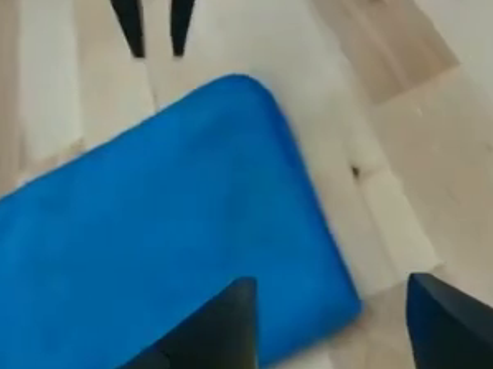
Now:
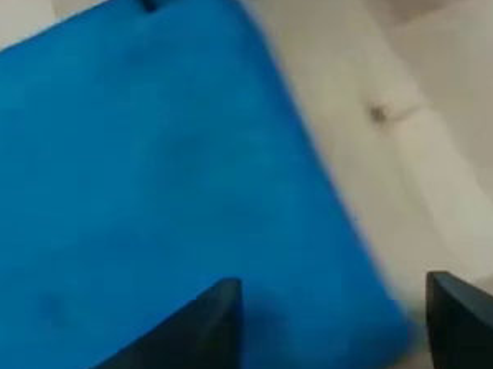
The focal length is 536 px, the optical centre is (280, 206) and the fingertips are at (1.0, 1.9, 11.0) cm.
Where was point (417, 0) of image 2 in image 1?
[388, 87]
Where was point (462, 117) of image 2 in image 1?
[404, 173]
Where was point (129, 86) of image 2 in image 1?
[198, 160]
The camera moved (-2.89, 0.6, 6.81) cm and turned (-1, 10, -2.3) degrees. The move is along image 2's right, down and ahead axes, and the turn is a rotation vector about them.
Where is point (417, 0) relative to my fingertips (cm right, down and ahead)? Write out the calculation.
Same point in image 1: (388, 87)
Lens distortion: small
With the camera's turn undone = (388, 87) rotated by (1, -10, 2.3) degrees = (298, 82)
Parallax in x = 298 - 417 = -119 px
Pixels from centre = 298 - 280 = 18 px
Depth = (focal length × move right - pixels from centre × move ahead) / parallax = (536 × (-2.89) - 18 × 6.81) / (-119) = (-1549.04 - 122.58) / (-119) = -1671.62 / (-119) = 14.0 cm
Right of the camera = (x - centre x) × depth / focal length = (417 - 280) × 14.0 / 536 = 3.6 cm
Down from the camera = (y - centre y) × depth / focal length = (0 - 206) × 14.0 / 536 = -5.4 cm
From the fingertips = (right, down, depth) - fingertips = (3.6, -5.4, 14.0) - (1.0, 1.9, 11.0) = (2.6, -7.3, 3.0) cm
Between the fingers? no
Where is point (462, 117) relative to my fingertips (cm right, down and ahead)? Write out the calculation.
Same point in image 1: (404, 173)
Lens distortion: small
With the camera's turn undone = (404, 173) rotated by (1, -10, 2.3) degrees = (310, 168)
Parallax in x = 310 - 462 = -152 px
Pixels from centre = 310 - 280 = 30 px
Depth = (focal length × move right - pixels from centre × move ahead) / parallax = (536 × (-2.89) - 30 × 6.81) / (-152) = (-1549.04 - 204.3) / (-152) = -1753.34 / (-152) = 11.5 cm
Right of the camera = (x - centre x) × depth / focal length = (462 - 280) × 11.5 / 536 = 3.9 cm
Down from the camera = (y - centre y) × depth / focal length = (117 - 206) × 11.5 / 536 = -1.9 cm
From the fingertips = (right, down, depth) - fingertips = (3.9, -1.9, 11.5) - (1.0, 1.9, 11.0) = (2.9, -3.8, 0.5) cm
Between the fingers? no
